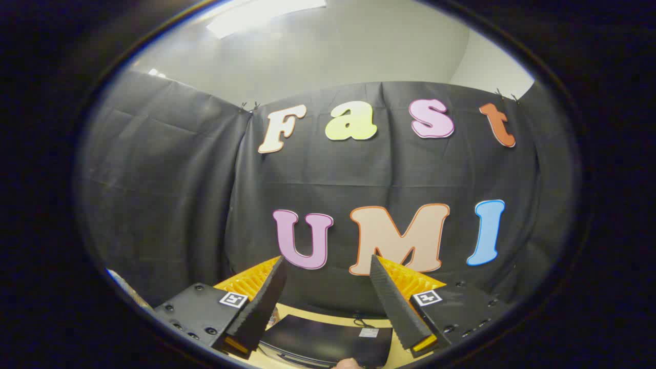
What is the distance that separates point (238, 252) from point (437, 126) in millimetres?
1163

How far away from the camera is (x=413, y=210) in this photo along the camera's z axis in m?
0.527

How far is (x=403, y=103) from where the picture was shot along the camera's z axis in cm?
59.6

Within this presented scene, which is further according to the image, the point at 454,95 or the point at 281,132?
the point at 281,132

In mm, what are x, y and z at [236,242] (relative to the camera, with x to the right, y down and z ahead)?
(-511, 313, 750)

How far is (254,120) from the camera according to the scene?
0.920m

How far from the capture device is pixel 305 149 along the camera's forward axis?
0.727 m

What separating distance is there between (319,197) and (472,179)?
60.9 cm

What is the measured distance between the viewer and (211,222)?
0.680 m

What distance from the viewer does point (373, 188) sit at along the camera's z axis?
1.932ft

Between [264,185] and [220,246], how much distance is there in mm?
458

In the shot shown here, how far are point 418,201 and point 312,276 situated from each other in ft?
1.806

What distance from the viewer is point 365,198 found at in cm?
59.4

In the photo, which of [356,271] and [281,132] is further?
[281,132]

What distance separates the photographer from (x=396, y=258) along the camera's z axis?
1.697 feet

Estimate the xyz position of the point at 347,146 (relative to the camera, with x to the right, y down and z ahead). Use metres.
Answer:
(0.061, -0.209, 0.656)

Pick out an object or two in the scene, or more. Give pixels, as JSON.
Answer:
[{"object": "thin dark cord", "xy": [362, 322]}, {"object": "black cloth wall", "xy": [169, 194]}, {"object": "ceiling light", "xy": [266, 13]}, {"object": "toaster oven", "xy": [328, 341]}, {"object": "light wooden table", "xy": [319, 317]}]

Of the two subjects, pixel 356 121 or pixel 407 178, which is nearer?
pixel 407 178
